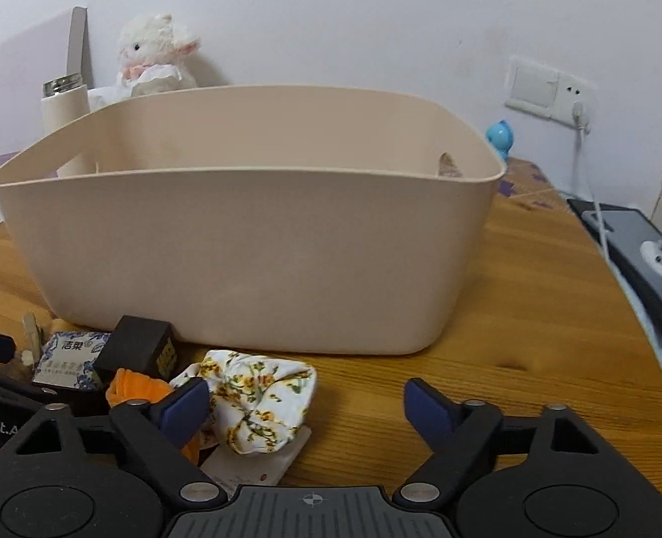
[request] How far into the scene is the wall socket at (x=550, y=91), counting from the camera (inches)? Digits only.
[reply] 19.6
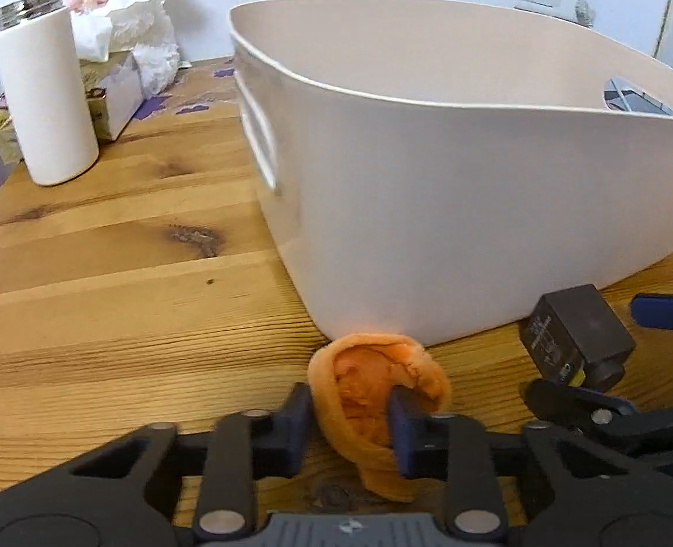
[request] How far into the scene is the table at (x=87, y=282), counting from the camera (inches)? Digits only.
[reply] 8.5
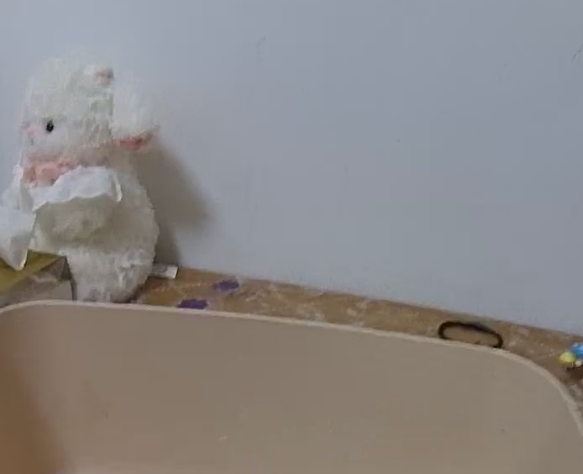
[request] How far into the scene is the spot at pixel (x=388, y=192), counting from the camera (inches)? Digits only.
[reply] 23.4
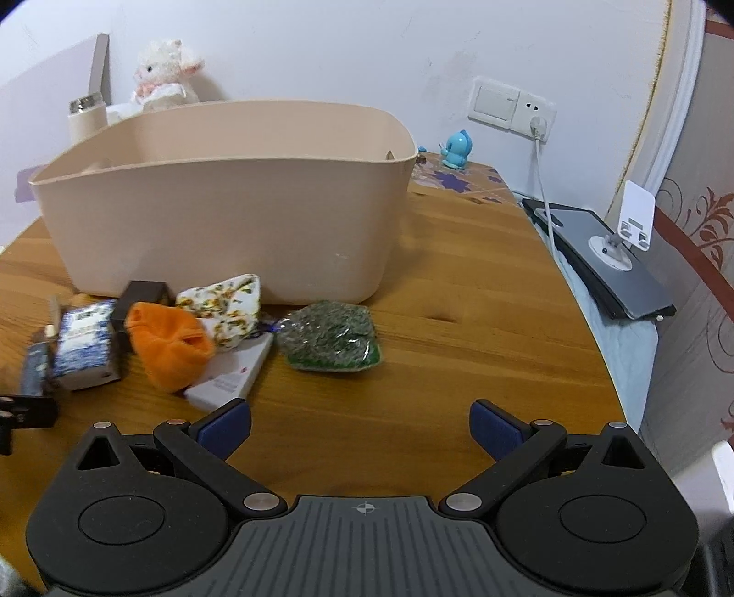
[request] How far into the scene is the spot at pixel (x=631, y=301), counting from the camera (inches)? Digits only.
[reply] 16.6
